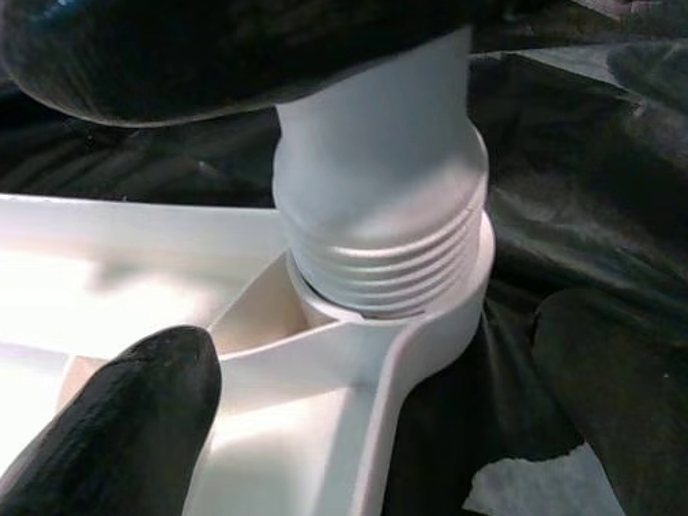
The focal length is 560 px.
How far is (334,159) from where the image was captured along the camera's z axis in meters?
0.101

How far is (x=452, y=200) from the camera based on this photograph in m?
0.107

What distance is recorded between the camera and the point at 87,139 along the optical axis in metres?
0.231

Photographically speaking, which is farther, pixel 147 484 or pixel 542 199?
pixel 542 199

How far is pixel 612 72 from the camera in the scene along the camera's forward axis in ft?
0.680

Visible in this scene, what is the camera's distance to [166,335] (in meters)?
0.096

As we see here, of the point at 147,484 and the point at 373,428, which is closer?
the point at 147,484

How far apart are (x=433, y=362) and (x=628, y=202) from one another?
8.6 cm

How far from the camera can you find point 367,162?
0.100 meters

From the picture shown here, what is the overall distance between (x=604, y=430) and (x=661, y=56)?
17.8 cm

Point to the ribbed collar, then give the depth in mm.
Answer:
[382,233], 107 mm

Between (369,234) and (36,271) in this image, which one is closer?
(369,234)

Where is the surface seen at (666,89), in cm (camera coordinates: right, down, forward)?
(11.4, -6.0, 19.9)

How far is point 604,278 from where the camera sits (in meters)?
0.164

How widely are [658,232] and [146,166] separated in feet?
0.601

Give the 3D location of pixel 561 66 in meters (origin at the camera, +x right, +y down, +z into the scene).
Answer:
(0.083, -0.073, 0.213)

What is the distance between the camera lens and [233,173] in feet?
0.692

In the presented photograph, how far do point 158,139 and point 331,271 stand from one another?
139 mm
